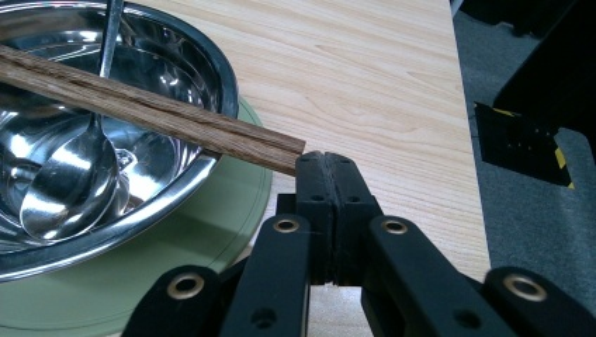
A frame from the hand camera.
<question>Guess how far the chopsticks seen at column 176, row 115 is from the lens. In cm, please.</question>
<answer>approximately 10.5 cm</answer>
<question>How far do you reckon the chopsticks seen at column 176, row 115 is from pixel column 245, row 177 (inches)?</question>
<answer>approximately 2.4 in</answer>
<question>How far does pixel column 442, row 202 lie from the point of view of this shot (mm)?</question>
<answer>approximately 176 mm</answer>
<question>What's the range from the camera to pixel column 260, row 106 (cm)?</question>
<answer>approximately 19.7 cm</answer>
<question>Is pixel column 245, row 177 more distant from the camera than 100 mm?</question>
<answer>yep</answer>
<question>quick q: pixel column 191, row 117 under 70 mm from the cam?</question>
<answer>nope</answer>
